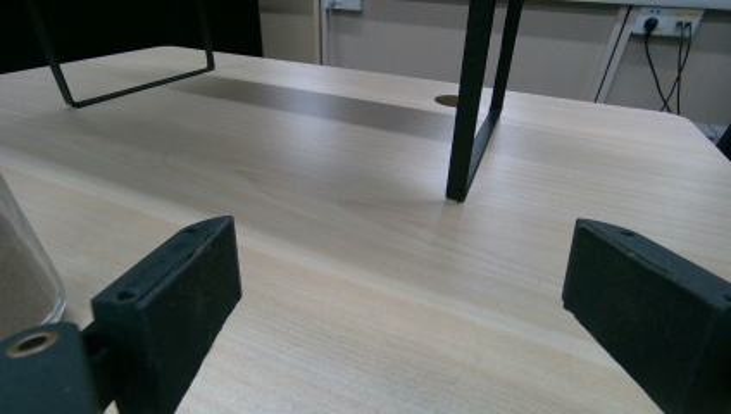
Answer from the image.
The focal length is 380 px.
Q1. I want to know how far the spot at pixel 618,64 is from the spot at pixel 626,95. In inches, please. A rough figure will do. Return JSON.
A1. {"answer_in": 4}

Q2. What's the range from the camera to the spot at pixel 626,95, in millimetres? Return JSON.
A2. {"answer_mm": 1201}

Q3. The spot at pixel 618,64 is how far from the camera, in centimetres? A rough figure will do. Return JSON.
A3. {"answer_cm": 117}

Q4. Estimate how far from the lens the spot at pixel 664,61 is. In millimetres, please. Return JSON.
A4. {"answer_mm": 1121}

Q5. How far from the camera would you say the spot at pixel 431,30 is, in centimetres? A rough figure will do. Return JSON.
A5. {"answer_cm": 136}

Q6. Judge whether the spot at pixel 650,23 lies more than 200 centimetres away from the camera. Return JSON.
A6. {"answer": false}

